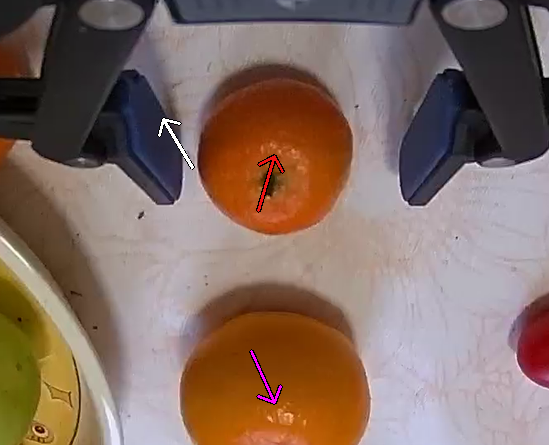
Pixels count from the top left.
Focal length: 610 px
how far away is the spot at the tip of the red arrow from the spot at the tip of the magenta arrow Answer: approx 68 mm
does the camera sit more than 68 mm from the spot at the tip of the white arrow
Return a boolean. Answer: True
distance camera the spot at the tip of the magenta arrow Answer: Roughly 165 mm.
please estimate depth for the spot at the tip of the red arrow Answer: I'd estimate 143 mm.
